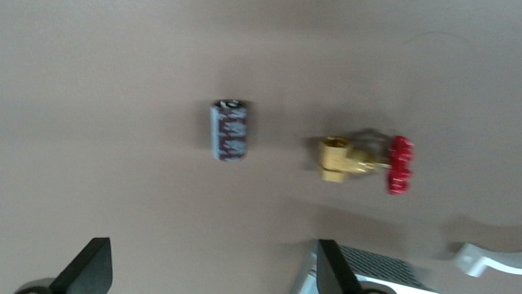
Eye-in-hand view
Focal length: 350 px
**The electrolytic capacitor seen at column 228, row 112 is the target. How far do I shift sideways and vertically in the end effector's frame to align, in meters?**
0.004 m right; 0.062 m up

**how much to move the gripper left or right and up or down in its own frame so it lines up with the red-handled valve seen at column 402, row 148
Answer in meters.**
0.146 m right; 0.033 m up

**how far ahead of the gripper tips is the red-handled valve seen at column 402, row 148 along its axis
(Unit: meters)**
0.124 m

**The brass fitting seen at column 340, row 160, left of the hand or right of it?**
right

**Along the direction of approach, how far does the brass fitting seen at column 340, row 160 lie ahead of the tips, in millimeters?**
140 mm

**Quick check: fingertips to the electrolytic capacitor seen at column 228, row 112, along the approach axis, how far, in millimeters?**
127 mm

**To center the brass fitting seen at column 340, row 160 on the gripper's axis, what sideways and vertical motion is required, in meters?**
0.100 m right; 0.020 m up

